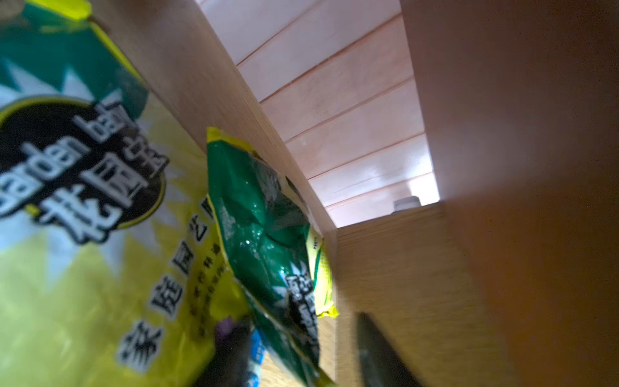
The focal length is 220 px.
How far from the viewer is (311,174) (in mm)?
373

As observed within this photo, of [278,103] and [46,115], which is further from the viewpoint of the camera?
[278,103]

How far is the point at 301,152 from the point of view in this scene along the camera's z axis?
1.154 feet

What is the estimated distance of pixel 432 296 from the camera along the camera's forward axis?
21.3 cm

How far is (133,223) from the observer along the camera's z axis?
2.68 inches

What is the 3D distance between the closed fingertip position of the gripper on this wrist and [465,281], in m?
0.192

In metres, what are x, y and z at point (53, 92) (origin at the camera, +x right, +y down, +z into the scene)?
(-0.072, -0.029, 0.063)

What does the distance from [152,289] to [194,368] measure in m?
0.029

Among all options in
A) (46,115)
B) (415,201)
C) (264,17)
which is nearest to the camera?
(46,115)

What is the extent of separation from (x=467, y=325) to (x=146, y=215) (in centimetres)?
24.5

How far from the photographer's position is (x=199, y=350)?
0.075 m

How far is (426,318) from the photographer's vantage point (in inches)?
8.06

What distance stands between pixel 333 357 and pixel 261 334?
6.60 inches

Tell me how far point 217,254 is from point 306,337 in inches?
1.90

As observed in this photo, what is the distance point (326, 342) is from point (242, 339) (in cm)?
16.9

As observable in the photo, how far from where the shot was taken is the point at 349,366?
0.210 metres

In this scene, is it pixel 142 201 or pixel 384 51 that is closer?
pixel 142 201

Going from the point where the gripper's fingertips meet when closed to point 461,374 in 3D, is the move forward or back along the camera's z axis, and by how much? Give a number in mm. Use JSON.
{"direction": "forward", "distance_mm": 75}

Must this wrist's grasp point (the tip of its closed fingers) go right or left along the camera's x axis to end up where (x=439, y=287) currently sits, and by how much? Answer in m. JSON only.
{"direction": "right", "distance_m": 0.134}

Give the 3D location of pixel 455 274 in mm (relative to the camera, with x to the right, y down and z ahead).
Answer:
(150, 71, 215)

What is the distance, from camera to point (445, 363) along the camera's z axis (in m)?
0.179

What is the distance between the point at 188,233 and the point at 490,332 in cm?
23.6

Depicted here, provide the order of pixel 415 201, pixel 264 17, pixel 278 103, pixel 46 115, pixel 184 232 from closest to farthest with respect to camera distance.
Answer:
pixel 46 115 → pixel 184 232 → pixel 264 17 → pixel 278 103 → pixel 415 201

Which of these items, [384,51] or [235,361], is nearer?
[235,361]

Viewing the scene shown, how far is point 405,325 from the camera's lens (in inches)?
8.24

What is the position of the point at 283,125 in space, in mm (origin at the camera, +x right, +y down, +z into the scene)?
(-31, -103, 328)

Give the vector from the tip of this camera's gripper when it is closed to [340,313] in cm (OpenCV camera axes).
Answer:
(4.2, 7.3, 15.2)
